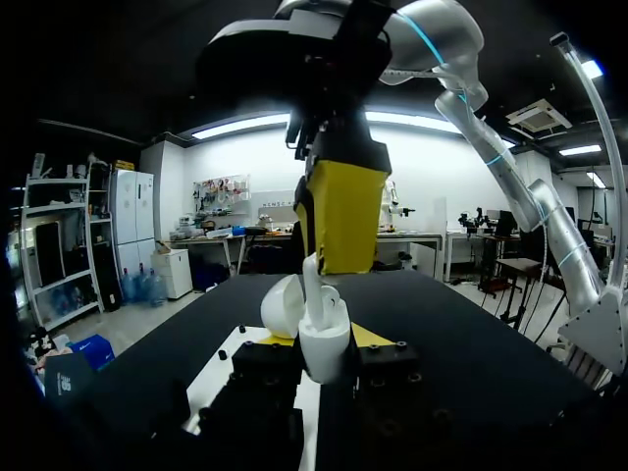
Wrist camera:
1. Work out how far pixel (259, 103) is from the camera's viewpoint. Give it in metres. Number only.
2.471
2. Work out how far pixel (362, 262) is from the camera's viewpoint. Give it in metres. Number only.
0.074
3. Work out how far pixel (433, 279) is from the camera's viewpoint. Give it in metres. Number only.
0.600
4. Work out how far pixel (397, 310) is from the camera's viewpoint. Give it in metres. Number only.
0.412
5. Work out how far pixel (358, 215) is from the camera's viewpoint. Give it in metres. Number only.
0.069
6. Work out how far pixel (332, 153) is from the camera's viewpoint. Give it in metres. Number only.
0.061
